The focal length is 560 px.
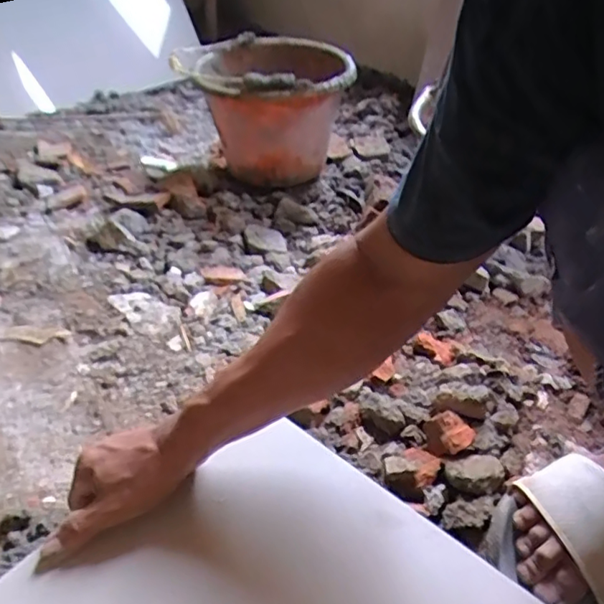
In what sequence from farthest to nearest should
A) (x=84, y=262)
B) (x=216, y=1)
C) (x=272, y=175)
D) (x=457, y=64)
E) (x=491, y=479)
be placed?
(x=216, y=1)
(x=272, y=175)
(x=84, y=262)
(x=491, y=479)
(x=457, y=64)

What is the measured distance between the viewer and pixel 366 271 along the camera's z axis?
394 mm

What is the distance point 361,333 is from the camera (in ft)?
1.305

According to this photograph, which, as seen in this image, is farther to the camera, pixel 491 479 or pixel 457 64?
pixel 491 479

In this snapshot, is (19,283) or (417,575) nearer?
(417,575)

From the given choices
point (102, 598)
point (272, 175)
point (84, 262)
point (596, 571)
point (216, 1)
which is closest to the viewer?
point (102, 598)

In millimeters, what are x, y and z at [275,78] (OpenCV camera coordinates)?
(-40, -340, 853)

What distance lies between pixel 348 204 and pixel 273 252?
196 mm

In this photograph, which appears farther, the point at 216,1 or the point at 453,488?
the point at 216,1

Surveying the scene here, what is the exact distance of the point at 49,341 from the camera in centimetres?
66.3

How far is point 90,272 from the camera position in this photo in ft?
2.668

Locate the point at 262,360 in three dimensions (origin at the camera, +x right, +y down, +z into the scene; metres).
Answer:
(-0.029, 0.043, 0.412)

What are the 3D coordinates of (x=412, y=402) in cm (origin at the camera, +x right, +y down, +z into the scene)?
(12.4, 11.2, 63.0)

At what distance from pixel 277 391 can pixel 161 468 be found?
104mm

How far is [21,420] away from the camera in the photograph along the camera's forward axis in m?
0.585

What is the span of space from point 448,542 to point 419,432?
0.182m

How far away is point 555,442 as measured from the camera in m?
0.593

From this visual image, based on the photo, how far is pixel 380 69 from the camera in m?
1.447

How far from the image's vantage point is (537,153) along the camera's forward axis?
0.913 ft

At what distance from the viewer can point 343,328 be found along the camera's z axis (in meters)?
0.395

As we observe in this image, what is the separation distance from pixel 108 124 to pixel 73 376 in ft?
2.781

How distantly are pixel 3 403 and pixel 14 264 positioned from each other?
0.264 m

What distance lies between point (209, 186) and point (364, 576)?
0.781 m
